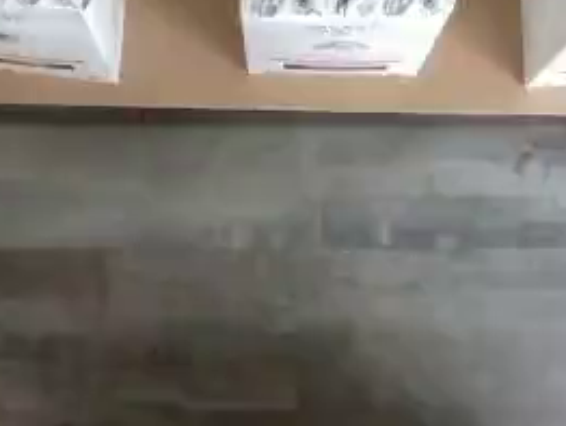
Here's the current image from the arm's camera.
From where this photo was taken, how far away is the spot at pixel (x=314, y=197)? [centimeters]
100.4 centimeters
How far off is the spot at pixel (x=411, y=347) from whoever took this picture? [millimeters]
991 millimeters
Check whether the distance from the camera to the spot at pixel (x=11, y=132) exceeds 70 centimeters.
yes
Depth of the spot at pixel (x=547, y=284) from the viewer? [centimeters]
99.3 centimeters
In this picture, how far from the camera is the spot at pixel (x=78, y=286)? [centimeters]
99.9 centimeters
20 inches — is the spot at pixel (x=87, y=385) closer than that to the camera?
no
